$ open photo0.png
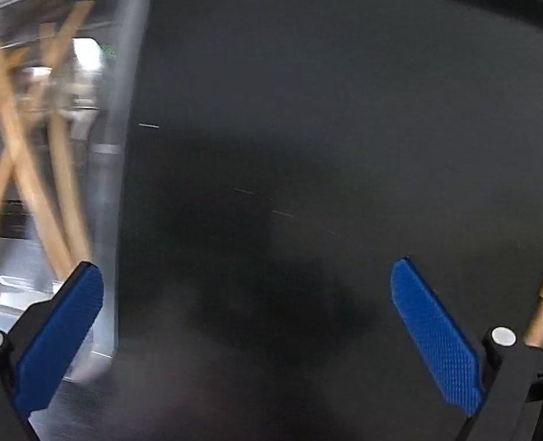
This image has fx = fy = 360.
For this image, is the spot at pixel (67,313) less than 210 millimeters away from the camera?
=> yep
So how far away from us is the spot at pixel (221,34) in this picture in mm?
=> I'd estimate 239 millimeters.
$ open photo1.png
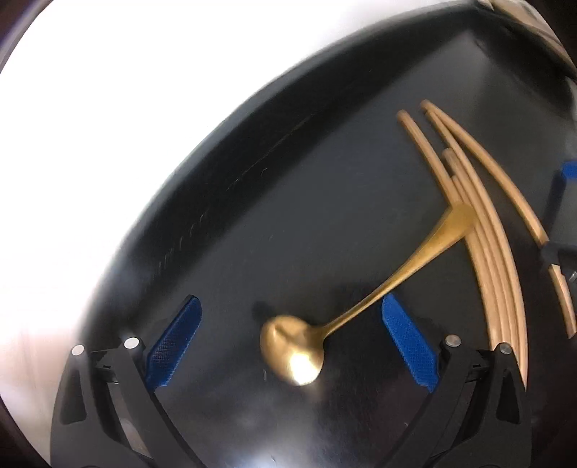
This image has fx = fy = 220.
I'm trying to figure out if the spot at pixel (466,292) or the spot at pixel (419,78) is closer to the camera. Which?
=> The spot at pixel (466,292), it seems.
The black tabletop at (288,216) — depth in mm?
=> 187 millimeters or so.
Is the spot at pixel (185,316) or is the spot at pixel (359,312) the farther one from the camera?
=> The spot at pixel (359,312), it's more distant.
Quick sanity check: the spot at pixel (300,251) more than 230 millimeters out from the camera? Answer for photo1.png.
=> nope
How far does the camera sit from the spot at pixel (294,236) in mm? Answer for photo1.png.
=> The spot at pixel (294,236) sits about 179 millimeters away.
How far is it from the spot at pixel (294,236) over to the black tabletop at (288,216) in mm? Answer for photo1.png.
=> Around 19 millimeters.
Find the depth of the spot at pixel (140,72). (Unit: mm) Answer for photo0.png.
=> I'd say 236 millimeters.
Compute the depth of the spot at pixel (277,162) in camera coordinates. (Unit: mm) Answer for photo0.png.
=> Its depth is about 222 millimeters.
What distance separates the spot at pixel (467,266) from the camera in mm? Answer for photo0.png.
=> The depth is 208 millimeters.
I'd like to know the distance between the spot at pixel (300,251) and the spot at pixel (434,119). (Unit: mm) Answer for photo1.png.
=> I get 188 millimeters.
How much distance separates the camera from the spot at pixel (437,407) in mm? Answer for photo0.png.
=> Looks like 194 millimeters.
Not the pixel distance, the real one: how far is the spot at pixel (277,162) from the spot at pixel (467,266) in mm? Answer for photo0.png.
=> Straight line: 143 millimeters.
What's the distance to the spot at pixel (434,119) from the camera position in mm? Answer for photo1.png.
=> 162 millimeters or so.
